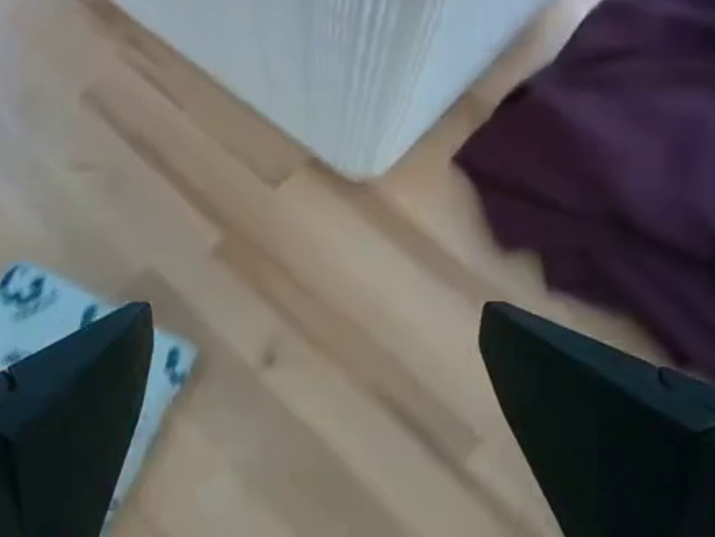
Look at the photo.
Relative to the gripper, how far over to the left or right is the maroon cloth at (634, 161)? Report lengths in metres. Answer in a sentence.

Measured left/right from the fingertips, the maroon cloth at (634, 161) sits 0.173 metres right.

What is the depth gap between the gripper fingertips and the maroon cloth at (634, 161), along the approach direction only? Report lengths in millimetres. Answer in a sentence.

The forward offset of the maroon cloth at (634, 161) from the gripper's fingertips along the approach axis is 175 millimetres.

